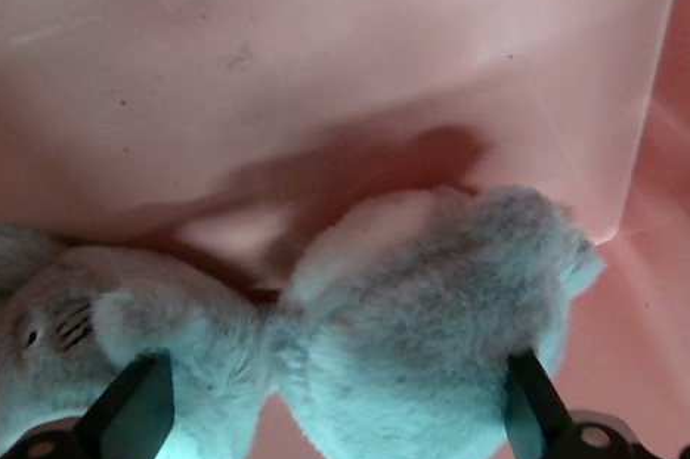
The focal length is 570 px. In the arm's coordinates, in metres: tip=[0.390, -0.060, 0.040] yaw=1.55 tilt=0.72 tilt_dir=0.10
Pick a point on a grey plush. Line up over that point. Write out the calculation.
Grey plush: at (342, 340)
Where the gripper would land: (336, 356)
Gap right in the image: about 0.002 m
Gap up in the image: about 0.032 m
Image right, in the arm's axes = (cos(yaw), sin(yaw)) = (cos(1.55), sin(1.55)) = (0.021, 1.000)
Image up, in the arm's axes = (-sin(yaw), cos(yaw)) = (-1.000, 0.021)
Move = gap right * image right + gap up * image up = 0.002 * (0.021, 1.000) + 0.032 * (-1.000, 0.021) = (-0.032, 0.003) m
New position = tip + move = (0.390, -0.060) + (-0.032, 0.003) = (0.358, -0.057) m
Distance to move = sqrt((-0.032)^2 + 0.003^2) = 0.032 m
Lined up already (within 0.02 m)? 0.032 >= 0.02, so no
